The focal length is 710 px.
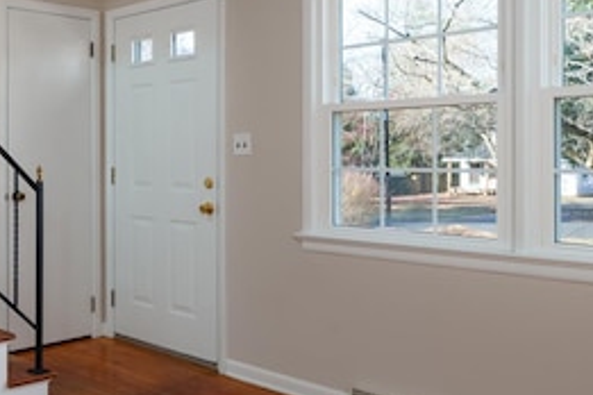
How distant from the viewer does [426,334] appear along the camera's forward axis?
10.7 feet

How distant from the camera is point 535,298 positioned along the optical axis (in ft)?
9.75

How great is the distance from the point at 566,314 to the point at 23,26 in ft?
10.7

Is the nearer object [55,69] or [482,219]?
[482,219]

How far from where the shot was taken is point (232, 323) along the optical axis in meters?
3.95

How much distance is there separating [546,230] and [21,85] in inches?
116

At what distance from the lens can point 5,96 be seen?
399cm

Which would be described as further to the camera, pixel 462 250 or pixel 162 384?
pixel 162 384

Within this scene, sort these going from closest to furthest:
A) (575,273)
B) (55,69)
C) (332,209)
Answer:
(575,273)
(332,209)
(55,69)

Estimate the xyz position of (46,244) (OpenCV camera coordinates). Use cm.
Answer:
(-157, 29, 423)

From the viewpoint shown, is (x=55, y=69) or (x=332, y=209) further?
(x=55, y=69)

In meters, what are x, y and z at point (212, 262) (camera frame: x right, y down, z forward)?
(-0.50, 0.37, 4.03)

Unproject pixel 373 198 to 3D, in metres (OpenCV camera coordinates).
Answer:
(0.34, 0.00, 3.48)

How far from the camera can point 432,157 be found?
3293 millimetres

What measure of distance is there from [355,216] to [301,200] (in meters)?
0.28

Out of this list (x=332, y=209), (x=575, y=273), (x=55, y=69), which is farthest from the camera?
(x=55, y=69)

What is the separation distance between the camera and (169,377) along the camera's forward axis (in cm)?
388

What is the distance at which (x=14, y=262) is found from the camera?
4033 mm

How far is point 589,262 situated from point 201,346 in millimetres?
2146

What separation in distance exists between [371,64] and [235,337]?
5.39ft

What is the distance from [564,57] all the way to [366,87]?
87cm

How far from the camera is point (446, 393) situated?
321cm

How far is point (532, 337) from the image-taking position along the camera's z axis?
298 cm
